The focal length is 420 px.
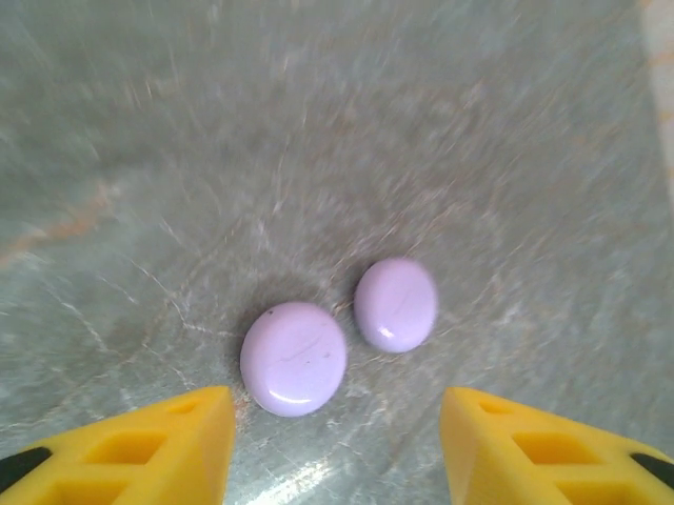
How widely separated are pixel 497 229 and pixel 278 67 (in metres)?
0.185

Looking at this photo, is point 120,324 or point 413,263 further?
point 413,263

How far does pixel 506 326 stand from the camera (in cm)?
29.0

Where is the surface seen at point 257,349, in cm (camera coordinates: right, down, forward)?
(-3.1, 4.0, 17.0)

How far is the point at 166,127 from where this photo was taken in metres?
0.170

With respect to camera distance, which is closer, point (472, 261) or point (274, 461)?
point (274, 461)

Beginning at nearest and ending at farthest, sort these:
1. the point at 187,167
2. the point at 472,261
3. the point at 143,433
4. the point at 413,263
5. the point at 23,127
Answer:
the point at 143,433
the point at 23,127
the point at 187,167
the point at 413,263
the point at 472,261

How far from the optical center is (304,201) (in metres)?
0.205

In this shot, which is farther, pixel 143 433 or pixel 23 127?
pixel 23 127

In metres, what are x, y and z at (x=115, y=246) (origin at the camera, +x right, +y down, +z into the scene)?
(-0.083, -0.003, 0.157)

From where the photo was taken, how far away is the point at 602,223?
1.258 feet

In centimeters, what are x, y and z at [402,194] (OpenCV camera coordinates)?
(4.1, -3.5, 24.3)

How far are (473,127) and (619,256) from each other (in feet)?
0.767

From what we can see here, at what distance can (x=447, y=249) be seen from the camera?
10.28 inches

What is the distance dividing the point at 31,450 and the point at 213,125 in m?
0.147

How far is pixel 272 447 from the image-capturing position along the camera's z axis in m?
0.188

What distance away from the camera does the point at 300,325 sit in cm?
17.7

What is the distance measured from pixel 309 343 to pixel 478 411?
0.111 m

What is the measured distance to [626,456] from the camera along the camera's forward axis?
2.41 inches

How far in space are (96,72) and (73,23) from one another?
0.060 feet

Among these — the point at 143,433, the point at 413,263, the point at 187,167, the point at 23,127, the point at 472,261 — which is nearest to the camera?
the point at 143,433

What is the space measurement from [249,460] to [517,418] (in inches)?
5.64

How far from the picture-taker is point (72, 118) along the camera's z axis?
15.2 centimetres
